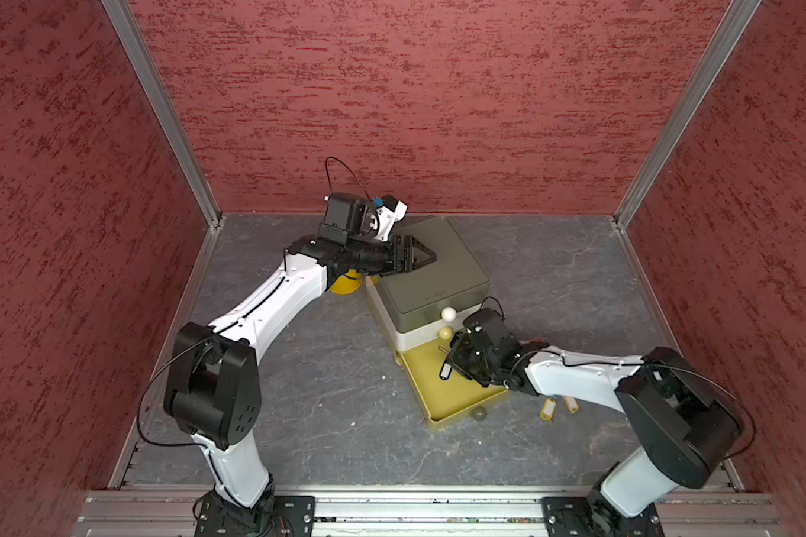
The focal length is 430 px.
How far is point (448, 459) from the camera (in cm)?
82.5
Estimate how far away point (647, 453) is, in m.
0.496
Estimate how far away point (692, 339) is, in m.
0.983
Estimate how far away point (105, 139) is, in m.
0.816
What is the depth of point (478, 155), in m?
1.112
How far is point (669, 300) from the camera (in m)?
1.074
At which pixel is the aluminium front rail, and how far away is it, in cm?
(102, 520), 76.7 cm
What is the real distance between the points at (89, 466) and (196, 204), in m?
0.672
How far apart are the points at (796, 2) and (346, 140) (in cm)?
89.0
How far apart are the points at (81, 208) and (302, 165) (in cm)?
51.2
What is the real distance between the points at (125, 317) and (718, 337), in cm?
124.0
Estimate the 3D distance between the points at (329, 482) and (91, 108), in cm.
81.3
